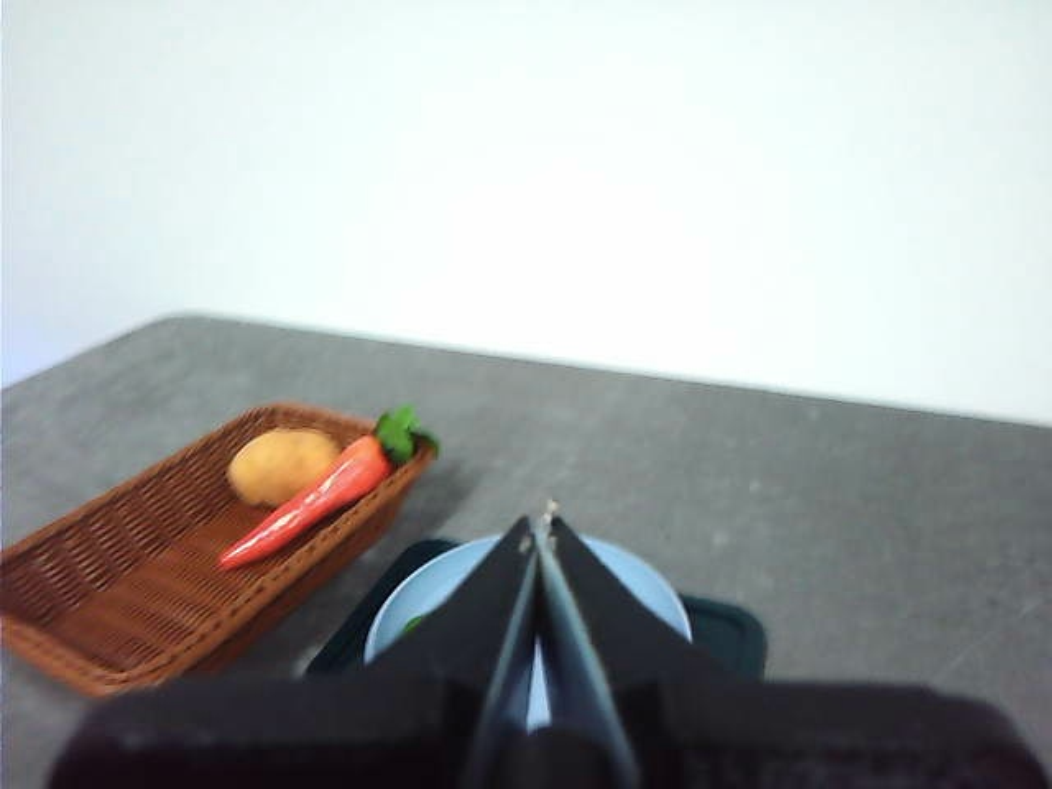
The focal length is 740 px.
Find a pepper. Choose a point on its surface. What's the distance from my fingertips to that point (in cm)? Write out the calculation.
Where the fingertips would meet: at (545, 570), depth ≈ 12.3 cm
Pepper: at (378, 452), depth ≈ 57.5 cm
Ahead = object depth - fingertip depth = 57.5 - 12.3 = 45.2 cm
Right of the fingertips ≈ -12.5 cm
Down from the fingertips ≈ 1.7 cm
Total distance = √(ahead² + right² + down²) = √(45.2² + (-12.5)² + 1.7²) = 46.9 cm
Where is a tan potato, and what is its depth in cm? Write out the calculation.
Position in the image: (280, 461)
Opposite edges: (237, 492), (323, 433)
Size in the image = √((323 - 237)² + (492 - 433)²) = 104 px
Physical size ≈ 8.0 cm
Distance = focal length × physical size / size in the image = 740 × 8.0 / 104 = 56.9 cm
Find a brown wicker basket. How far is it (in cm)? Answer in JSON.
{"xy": [119, 600], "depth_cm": 52.3}
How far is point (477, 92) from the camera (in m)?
0.769
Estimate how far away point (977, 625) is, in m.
0.488
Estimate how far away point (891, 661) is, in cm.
46.6
